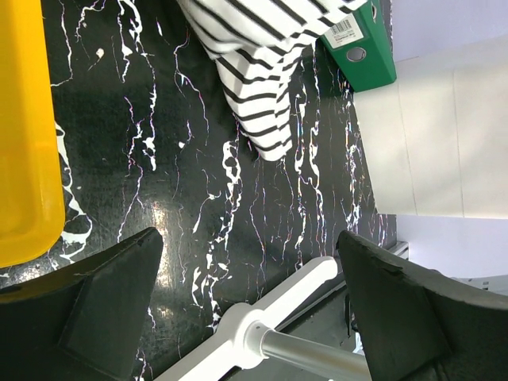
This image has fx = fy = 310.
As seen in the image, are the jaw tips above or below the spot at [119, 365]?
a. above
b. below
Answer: a.
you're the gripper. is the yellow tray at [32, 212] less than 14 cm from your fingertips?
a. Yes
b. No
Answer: a.
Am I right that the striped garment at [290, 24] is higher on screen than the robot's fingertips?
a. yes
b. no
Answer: a.
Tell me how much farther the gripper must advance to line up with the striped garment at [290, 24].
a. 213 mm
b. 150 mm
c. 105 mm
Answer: b.
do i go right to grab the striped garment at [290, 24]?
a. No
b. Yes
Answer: b.
